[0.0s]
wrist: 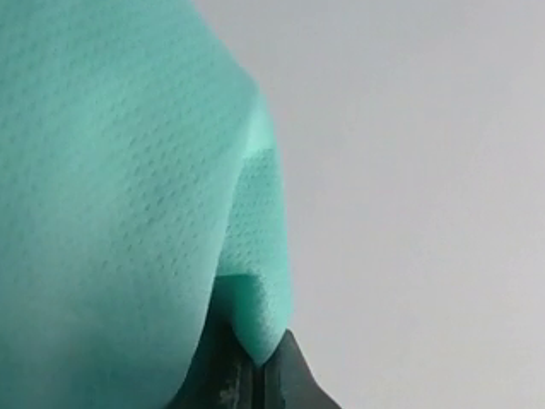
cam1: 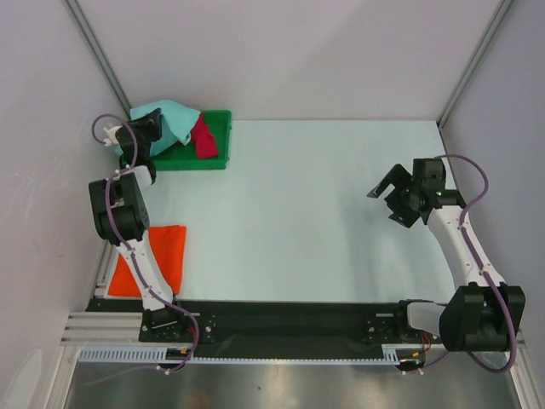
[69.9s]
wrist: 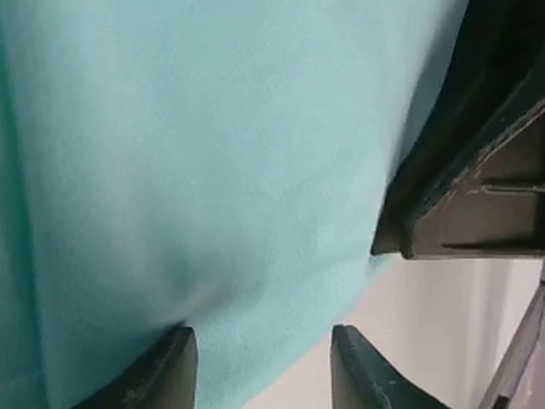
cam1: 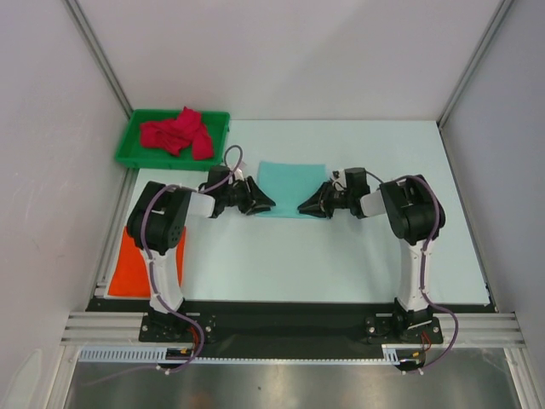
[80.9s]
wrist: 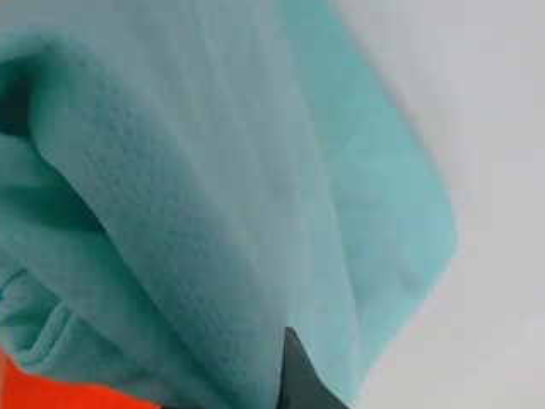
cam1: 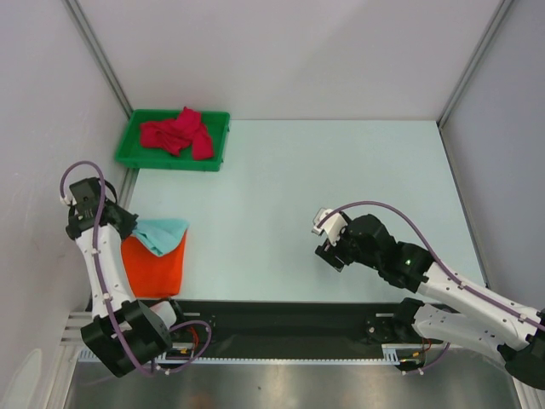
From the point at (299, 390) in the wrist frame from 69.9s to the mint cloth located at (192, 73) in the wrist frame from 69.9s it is 13.2 centimetres.
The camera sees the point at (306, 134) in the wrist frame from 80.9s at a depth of 27.6 centimetres.
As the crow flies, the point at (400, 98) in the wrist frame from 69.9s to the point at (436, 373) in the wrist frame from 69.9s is 24.4 centimetres.
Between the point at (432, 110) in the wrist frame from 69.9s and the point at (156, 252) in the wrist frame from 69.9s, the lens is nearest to the point at (156, 252) in the wrist frame from 69.9s.
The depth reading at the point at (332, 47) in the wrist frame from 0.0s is 32.0 centimetres.
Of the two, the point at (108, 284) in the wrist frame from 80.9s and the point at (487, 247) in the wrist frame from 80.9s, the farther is the point at (487, 247) in the wrist frame from 80.9s.
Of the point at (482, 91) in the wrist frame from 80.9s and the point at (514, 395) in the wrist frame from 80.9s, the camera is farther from the point at (514, 395) in the wrist frame from 80.9s.
